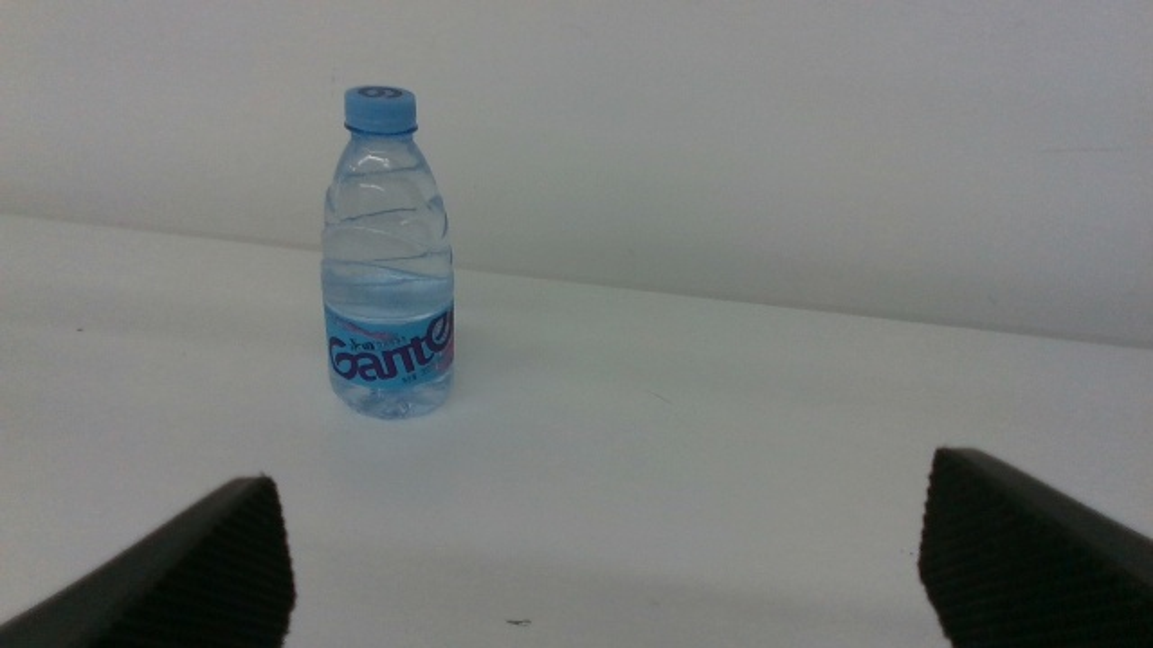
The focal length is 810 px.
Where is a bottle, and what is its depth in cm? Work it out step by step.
Location: (386, 267)
Edge pixels: (388, 87), (388, 418)
Apparent size = 418 - 87 = 331 px
Actual size ≈ 16.3 cm
Distance from the camera = focal length × actual size / apparent size = 810 × 16.3 / 331 = 39.9 cm
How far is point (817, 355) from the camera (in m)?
0.546
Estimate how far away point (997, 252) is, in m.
0.618
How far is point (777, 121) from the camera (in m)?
0.584
